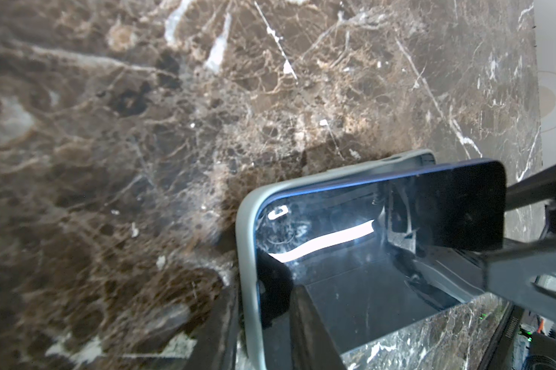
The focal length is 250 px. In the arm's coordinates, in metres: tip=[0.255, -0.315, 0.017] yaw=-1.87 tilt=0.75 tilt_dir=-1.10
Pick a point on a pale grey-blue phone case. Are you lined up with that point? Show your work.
Pale grey-blue phone case: pixel (243, 245)
Going straight down, the gripper lands at: (260, 304)
Gap right in the image: about -0.007 m
Gap up in the image: about 0.023 m
Image right, in the arm's axes = (cos(yaw), sin(yaw)) = (cos(-1.87), sin(-1.87)) = (-0.295, -0.956)
Image up, in the arm's axes = (-sin(yaw), cos(yaw)) = (0.956, -0.295)
Move = gap right * image right + gap up * image up = -0.007 * (-0.295, -0.956) + 0.023 * (0.956, -0.295) = (0.024, 0.000) m
New position = tip + move = (0.255, -0.315) + (0.024, 0.000) = (0.279, -0.315) m
Distance to move = sqrt(0.024^2 + 0.000^2) = 0.024 m
Lined up (within 0.02 m)? 0.024 >= 0.02, so no
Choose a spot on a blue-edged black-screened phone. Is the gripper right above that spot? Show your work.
Blue-edged black-screened phone: pixel (392, 206)
Going straight down, the gripper lands at: (260, 304)
Gap right in the image: about 0.065 m
Gap up in the image: about 0.031 m
Image right, in the arm's axes = (cos(yaw), sin(yaw)) = (cos(-1.87), sin(-1.87)) = (-0.295, -0.956)
Image up, in the arm's axes = (-sin(yaw), cos(yaw)) = (0.956, -0.295)
Move = gap right * image right + gap up * image up = 0.065 * (-0.295, -0.956) + 0.031 * (0.956, -0.295) = (0.010, -0.071) m
New position = tip + move = (0.255, -0.315) + (0.010, -0.071) = (0.265, -0.386) m
Distance to move = sqrt(0.010^2 + (-0.071)^2) = 0.072 m
Lined up (within 0.02 m)? 0.072 >= 0.02, so no
